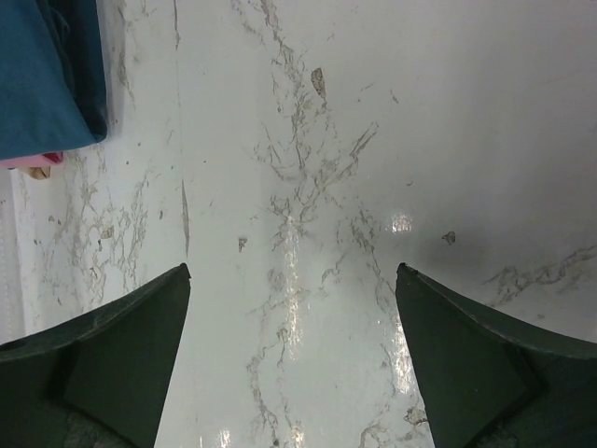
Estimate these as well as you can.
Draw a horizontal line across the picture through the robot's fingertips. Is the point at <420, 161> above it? Yes.
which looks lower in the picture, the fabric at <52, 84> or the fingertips The fingertips.
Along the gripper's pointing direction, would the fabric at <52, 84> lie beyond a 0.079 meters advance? Yes.
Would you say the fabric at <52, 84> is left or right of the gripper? left
